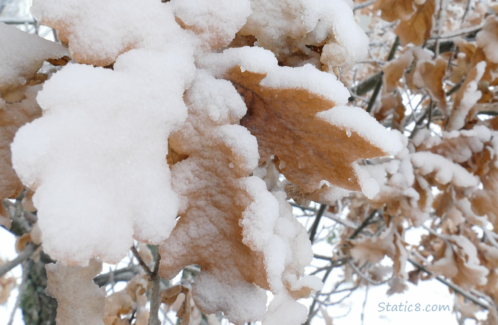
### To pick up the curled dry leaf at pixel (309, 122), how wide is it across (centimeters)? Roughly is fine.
5cm

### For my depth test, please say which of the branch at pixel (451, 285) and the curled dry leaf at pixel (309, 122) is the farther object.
the branch

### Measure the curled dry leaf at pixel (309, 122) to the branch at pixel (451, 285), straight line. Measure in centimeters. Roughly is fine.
50cm

